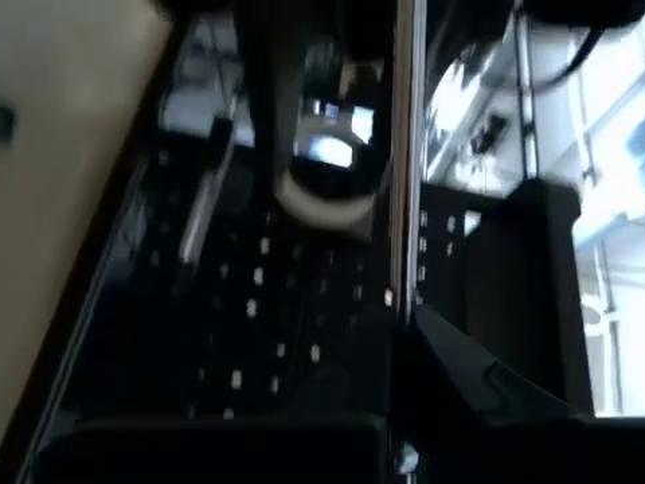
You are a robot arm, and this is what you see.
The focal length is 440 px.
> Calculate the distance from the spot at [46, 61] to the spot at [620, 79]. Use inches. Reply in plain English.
distance from the spot at [46, 61] to the spot at [620, 79] is roughly 115.8 inches
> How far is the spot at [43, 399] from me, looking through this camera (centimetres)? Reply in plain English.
The range from the camera to the spot at [43, 399] is 34.5 centimetres.
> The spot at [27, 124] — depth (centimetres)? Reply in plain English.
The range from the camera to the spot at [27, 124] is 30.0 centimetres.
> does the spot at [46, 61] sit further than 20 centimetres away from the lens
Yes
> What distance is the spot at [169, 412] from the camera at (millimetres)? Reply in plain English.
The camera sees the spot at [169, 412] at a depth of 365 millimetres.
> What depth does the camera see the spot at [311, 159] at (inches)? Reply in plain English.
In this image, the depth of the spot at [311, 159] is roughly 15.1 inches.
